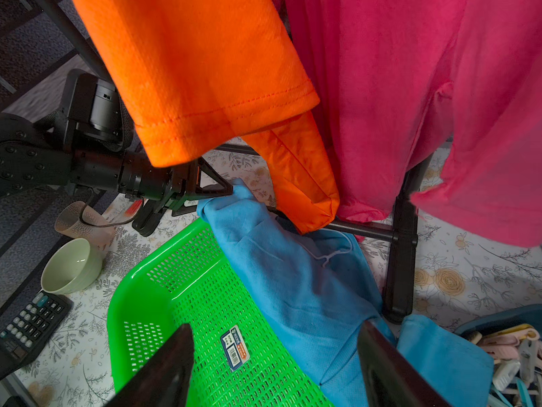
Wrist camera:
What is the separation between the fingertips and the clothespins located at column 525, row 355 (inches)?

It measures 14.5 inches.

